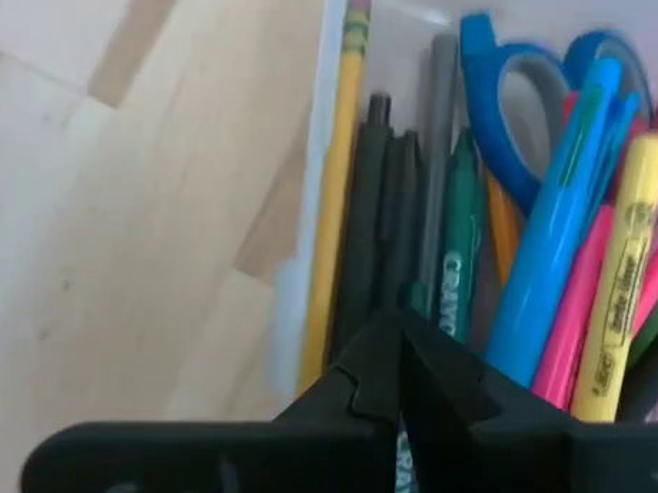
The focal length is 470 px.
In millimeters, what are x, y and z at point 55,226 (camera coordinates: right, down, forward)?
(-65, -5, 114)

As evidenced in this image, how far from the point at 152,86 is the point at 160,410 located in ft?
0.269

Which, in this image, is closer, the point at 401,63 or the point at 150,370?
the point at 150,370

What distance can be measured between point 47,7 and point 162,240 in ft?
0.210

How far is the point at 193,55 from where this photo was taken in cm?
12.5

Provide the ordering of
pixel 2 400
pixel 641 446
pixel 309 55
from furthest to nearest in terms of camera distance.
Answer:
pixel 309 55 > pixel 2 400 > pixel 641 446

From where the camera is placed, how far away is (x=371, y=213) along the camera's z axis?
124mm

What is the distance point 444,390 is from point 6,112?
11.7 cm

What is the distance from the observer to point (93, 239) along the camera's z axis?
0.379 feet

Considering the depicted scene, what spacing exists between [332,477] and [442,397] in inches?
1.38

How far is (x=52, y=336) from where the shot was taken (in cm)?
11.2

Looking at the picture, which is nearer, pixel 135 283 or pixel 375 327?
pixel 375 327

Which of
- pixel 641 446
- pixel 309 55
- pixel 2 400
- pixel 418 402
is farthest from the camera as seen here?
pixel 309 55

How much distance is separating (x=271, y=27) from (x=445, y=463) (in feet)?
0.384

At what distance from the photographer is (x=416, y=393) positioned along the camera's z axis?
0.081 metres

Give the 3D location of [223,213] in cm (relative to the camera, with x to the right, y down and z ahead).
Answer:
(-2.7, -0.9, 12.3)

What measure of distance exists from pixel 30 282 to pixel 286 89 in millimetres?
80

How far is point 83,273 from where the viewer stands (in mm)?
115

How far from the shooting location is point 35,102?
11.5 cm

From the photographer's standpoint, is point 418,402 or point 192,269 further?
point 192,269

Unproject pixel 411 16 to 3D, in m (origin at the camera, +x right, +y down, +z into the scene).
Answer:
(0.025, -0.071, 0.141)

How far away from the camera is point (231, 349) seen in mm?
121

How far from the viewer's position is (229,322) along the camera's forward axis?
121mm
